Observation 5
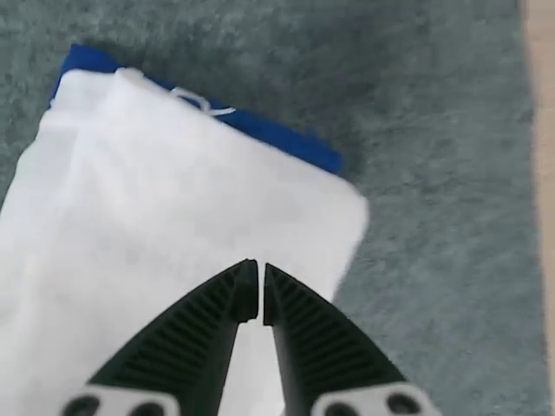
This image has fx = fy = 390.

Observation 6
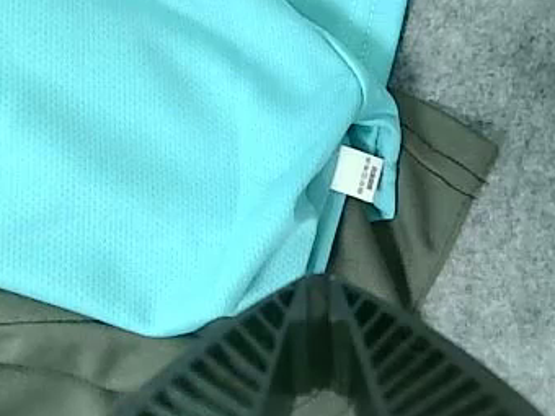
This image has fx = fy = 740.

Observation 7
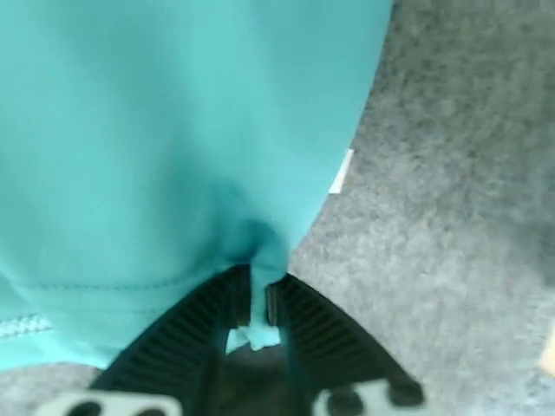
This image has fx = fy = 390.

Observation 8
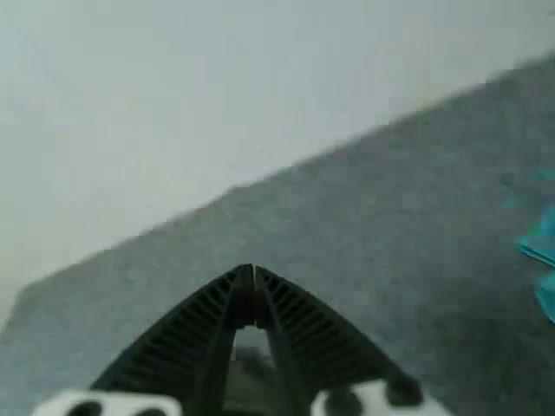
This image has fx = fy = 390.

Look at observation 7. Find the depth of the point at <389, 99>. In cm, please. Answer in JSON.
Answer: {"value_cm": 11.0}
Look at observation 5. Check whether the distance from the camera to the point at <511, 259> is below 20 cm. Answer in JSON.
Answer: {"value": false}
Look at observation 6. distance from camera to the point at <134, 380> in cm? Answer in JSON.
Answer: {"value_cm": 20.1}
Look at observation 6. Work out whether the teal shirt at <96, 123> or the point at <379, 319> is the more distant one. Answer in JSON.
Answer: {"value": "teal shirt at <96, 123>"}
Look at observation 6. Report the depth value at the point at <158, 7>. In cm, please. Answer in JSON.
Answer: {"value_cm": 20.5}
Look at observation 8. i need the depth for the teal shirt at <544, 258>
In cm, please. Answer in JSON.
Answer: {"value_cm": 34.2}
